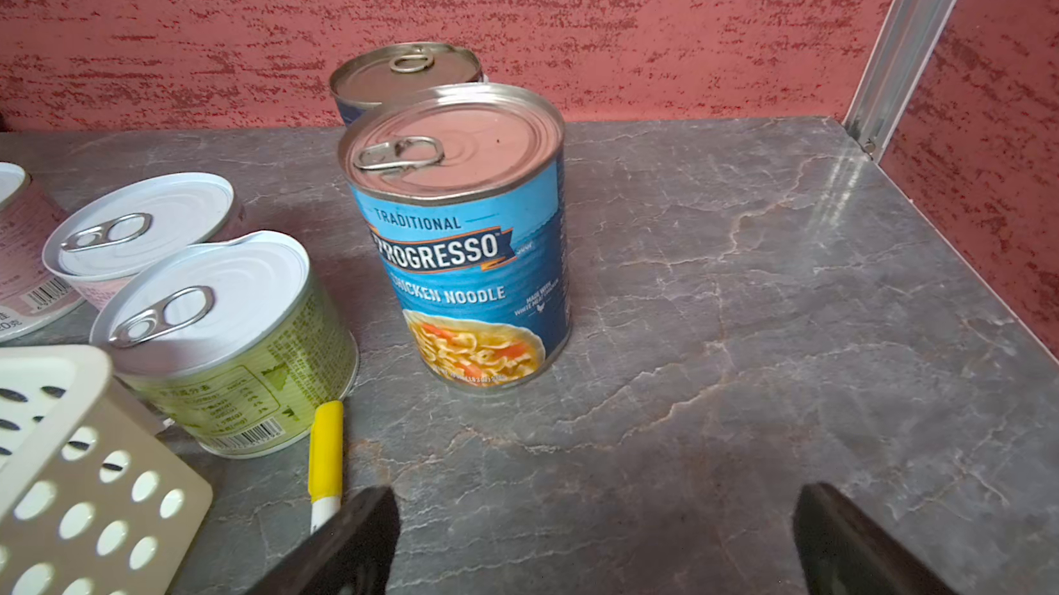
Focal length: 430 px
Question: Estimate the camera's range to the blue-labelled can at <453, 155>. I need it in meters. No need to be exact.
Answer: approx. 0.16 meters

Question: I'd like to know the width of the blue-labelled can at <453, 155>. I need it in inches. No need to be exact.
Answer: approx. 3 inches

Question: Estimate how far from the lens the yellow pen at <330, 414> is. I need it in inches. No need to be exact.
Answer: approx. 8 inches

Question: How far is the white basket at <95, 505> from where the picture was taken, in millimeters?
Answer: approx. 136 millimeters

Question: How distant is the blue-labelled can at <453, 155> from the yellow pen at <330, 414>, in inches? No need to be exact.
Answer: approx. 5 inches

